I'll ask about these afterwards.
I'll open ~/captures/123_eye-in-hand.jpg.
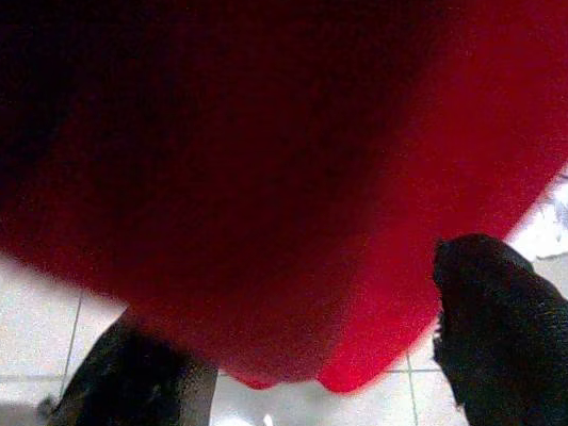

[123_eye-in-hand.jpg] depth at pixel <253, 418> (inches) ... 28.7
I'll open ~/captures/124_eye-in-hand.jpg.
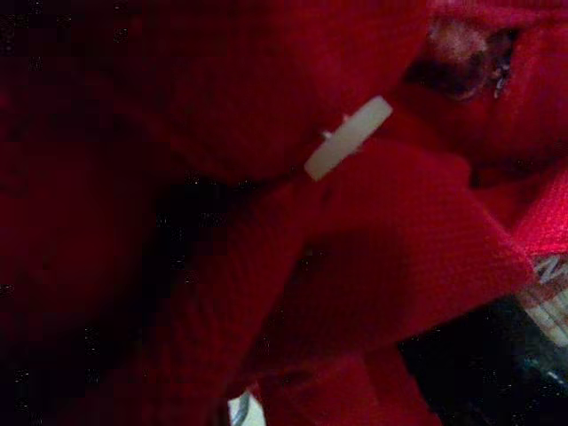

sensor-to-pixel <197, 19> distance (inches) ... 3.0
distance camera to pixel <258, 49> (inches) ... 3.0
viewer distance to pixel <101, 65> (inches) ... 2.9
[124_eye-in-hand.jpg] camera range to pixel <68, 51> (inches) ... 2.9
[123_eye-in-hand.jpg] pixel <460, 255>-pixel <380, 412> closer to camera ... pixel <460, 255>
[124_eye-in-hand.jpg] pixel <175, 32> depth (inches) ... 2.9
